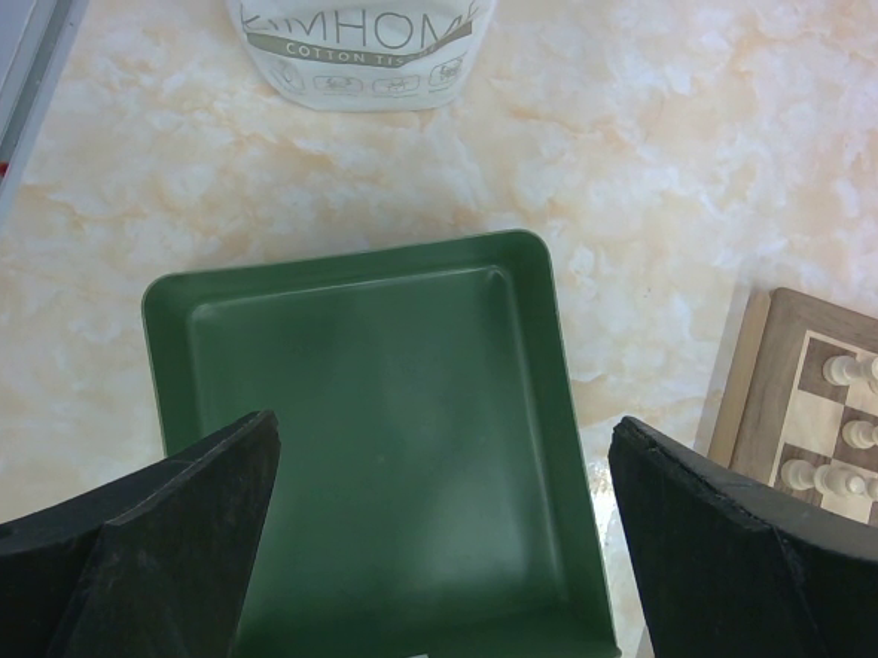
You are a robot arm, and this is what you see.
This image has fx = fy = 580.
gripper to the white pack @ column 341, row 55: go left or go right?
left
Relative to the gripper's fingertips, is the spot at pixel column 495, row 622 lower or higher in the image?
lower
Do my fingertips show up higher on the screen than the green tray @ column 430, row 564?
yes
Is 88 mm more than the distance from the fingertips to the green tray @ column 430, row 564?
no
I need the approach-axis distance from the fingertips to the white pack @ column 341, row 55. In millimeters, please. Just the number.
193
